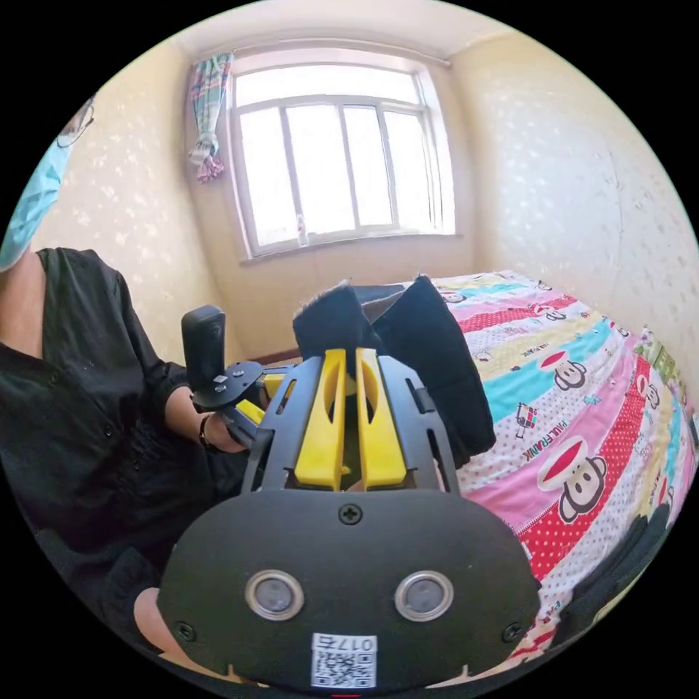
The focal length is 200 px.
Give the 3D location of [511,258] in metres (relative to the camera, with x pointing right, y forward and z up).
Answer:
(1.726, 1.654, 0.987)

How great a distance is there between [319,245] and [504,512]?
6.874ft

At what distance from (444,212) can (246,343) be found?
2752mm

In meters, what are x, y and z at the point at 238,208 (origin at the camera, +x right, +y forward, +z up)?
(-1.007, 1.449, 1.298)

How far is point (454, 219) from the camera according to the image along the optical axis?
6.175 feet

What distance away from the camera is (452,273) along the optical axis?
2.137 meters

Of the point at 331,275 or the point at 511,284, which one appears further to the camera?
the point at 331,275

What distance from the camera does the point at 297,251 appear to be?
1.761 m

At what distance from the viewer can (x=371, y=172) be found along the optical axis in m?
1.700

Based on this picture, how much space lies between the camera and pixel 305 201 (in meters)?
1.706

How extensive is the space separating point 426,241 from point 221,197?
206.5cm

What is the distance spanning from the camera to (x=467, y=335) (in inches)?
32.98

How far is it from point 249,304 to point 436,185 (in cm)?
251.3

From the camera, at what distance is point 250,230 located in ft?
5.444

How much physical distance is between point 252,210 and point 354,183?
1.048m

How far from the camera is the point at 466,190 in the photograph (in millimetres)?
1718

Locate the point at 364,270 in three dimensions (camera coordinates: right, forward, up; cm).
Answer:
(15.0, 196.5, 78.8)

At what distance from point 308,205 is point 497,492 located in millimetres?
2372

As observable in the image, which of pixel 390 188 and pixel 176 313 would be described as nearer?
pixel 176 313

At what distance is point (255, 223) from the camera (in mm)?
1645
